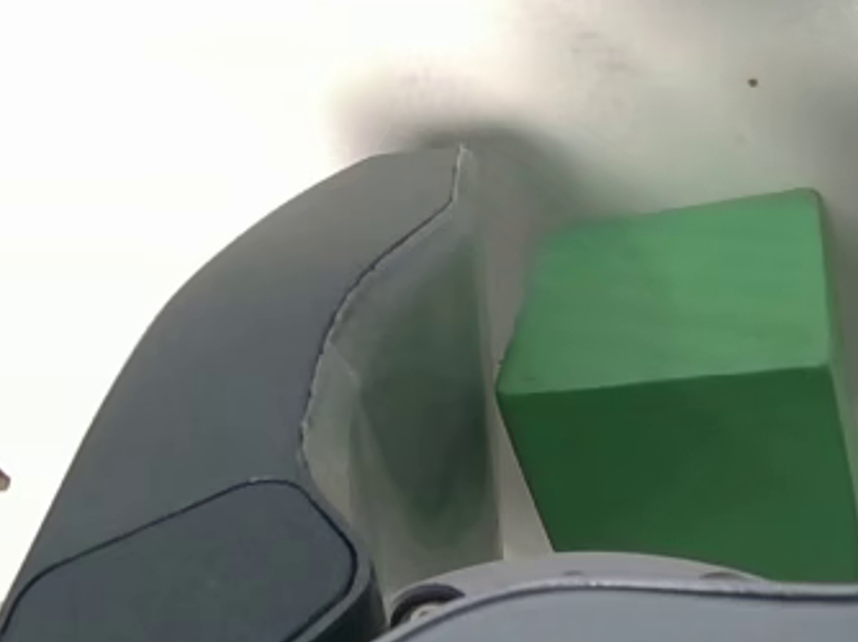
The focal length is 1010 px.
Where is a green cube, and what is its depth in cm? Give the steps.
Position in the image: (679, 396)
Endpoints: (507, 425), (841, 383)
Size in pixels = √((841 - 507)² + (425 - 383)²) = 337 px
True size ≈ 3.9 cm
Distance = focal length × true size / size in pixels = 1010 × 3.9 / 337 = 11.7 cm
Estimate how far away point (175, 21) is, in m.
0.150
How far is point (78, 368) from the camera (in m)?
0.196
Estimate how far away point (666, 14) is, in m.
0.132
